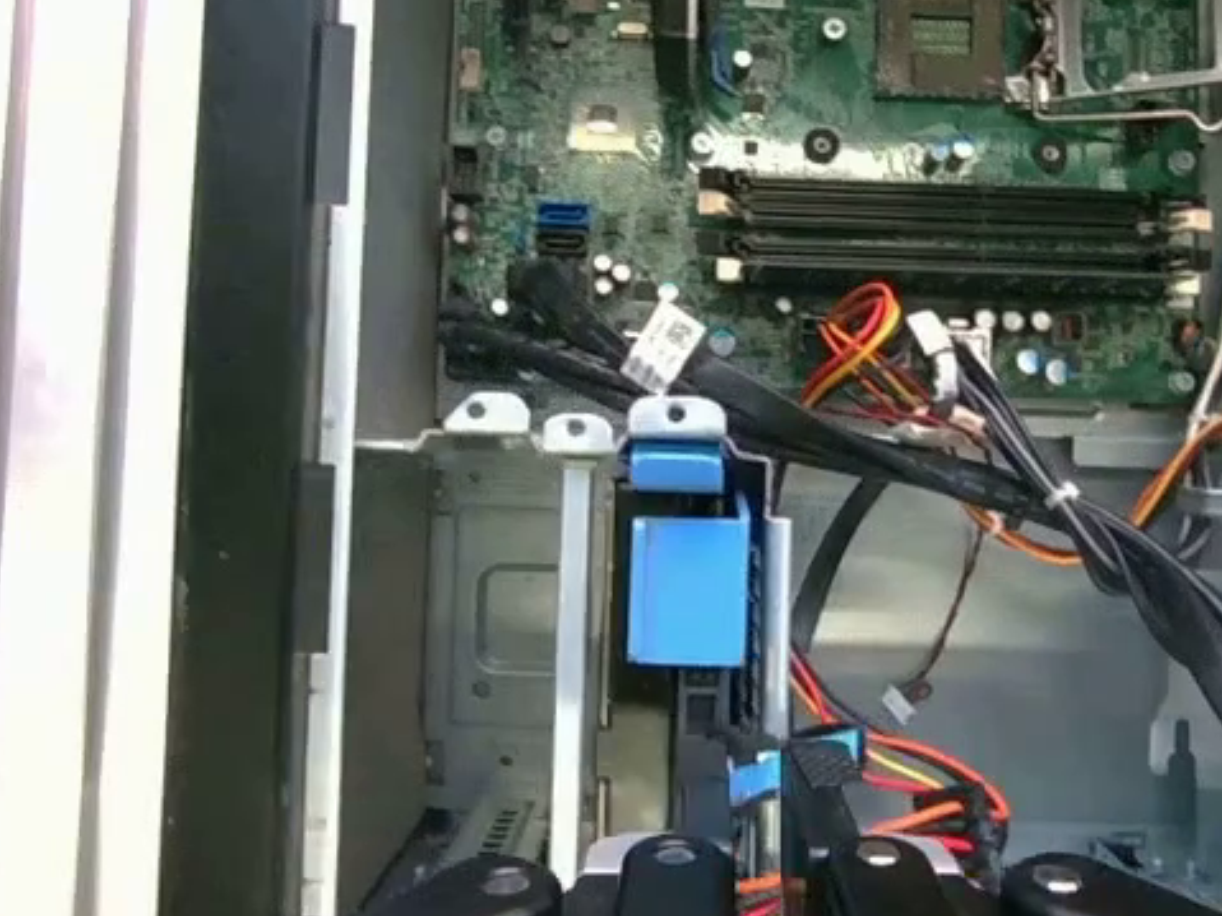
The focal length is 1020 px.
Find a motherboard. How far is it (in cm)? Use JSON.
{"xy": [904, 82], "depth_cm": 32.9}
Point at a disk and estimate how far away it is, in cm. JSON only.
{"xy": [687, 588], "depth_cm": 18.2}
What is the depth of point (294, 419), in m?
0.167
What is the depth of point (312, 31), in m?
0.170
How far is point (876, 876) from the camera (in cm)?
11.0
